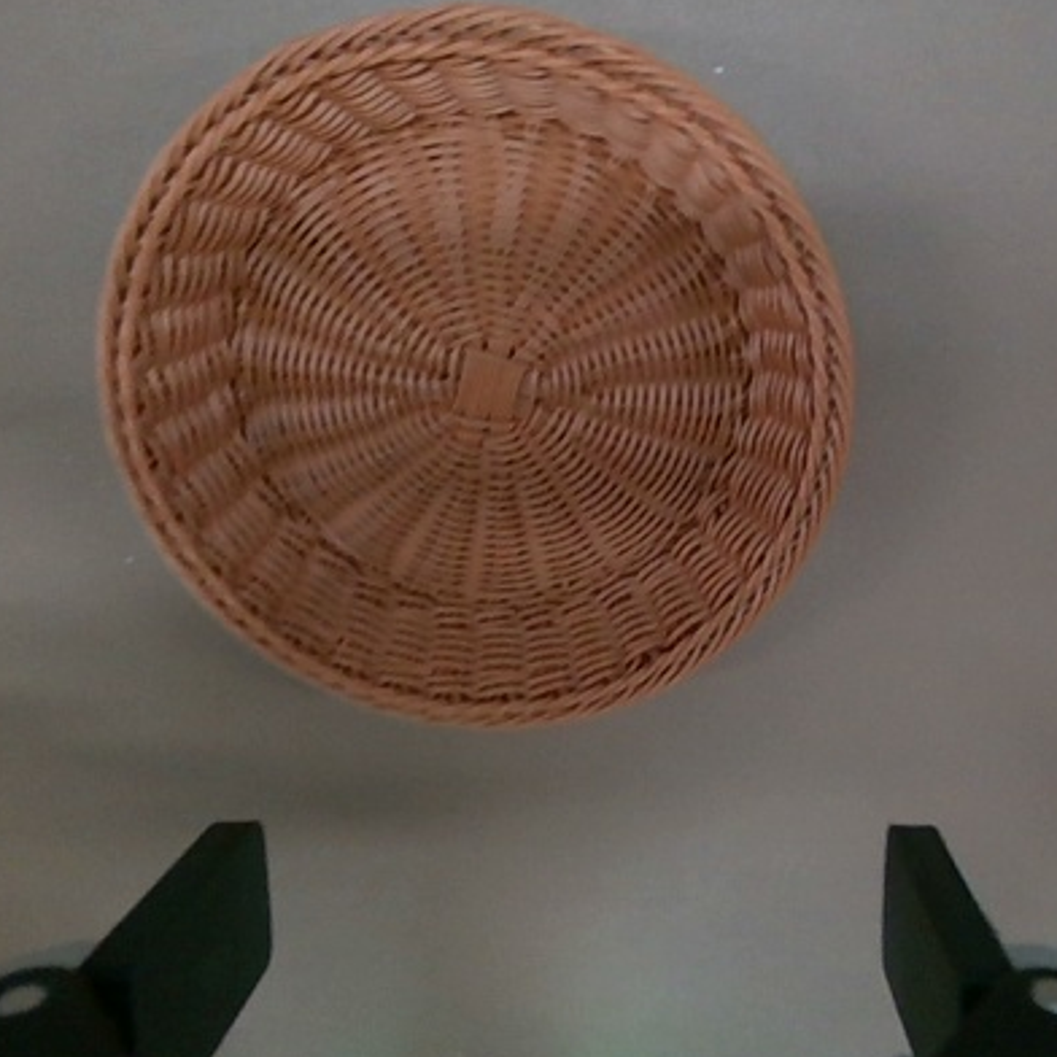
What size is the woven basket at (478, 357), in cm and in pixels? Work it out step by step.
Actual size ≈ 28.8 cm
Opposite edges: (138, 197), (815, 535)
Apparent size = √((815 - 138)² + (535 - 197)²) = 757 px
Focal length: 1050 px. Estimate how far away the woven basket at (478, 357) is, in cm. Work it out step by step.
Distance from the camera = focal length · actual size / apparent size = 1050 · 28.8 / 757 = 39.9 cm
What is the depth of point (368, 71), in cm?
36.7
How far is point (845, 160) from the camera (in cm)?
43.5
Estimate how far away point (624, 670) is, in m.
0.467
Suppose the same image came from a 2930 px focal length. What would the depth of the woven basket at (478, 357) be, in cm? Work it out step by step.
Distance from the camera = focal length · actual size / apparent size = 2930 · 28.8 / 757 = 111.5 cm
